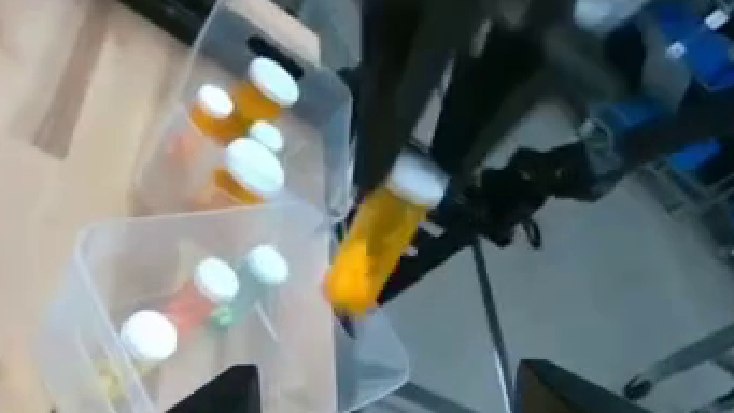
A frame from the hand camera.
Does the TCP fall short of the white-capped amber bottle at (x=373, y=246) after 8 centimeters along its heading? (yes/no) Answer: yes
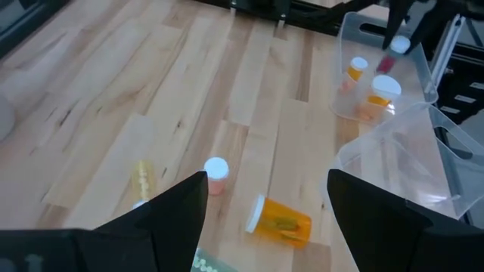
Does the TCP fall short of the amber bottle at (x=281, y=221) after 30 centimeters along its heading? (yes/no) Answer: no
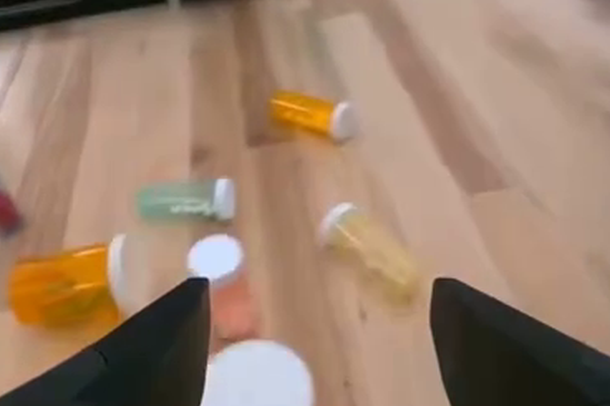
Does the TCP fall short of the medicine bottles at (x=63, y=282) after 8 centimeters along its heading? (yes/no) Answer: yes
